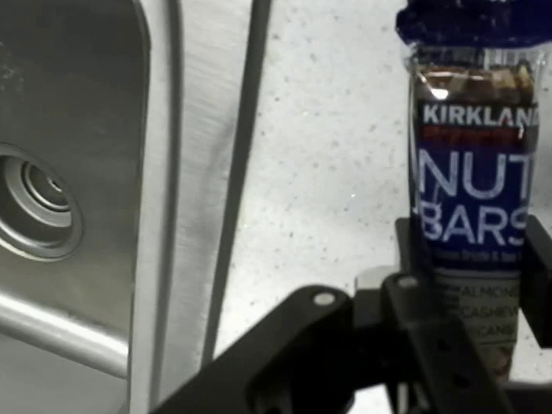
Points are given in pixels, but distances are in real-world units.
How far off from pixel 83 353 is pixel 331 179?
14.83 inches

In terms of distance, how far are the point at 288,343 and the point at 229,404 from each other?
0.02 metres

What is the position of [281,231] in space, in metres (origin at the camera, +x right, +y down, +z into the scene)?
(0.003, 0.011, 0.263)

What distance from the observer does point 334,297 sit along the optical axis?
0.12m

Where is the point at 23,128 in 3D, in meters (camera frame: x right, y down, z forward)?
(-0.187, -0.059, 0.467)

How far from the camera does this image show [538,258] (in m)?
0.14

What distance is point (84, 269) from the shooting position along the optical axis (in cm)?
52.2

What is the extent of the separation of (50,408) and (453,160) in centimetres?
46.1

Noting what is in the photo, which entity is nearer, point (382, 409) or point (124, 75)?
point (382, 409)

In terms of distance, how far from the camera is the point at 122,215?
1.565 feet

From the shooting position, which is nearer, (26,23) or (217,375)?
(217,375)

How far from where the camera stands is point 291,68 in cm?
22.2

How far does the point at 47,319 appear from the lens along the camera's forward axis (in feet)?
1.79

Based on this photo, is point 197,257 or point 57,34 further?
point 57,34

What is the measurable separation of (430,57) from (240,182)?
126mm

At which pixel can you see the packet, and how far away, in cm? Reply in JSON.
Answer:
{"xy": [476, 175], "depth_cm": 14.4}

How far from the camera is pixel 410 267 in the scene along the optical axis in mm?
134

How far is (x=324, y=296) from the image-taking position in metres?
0.12
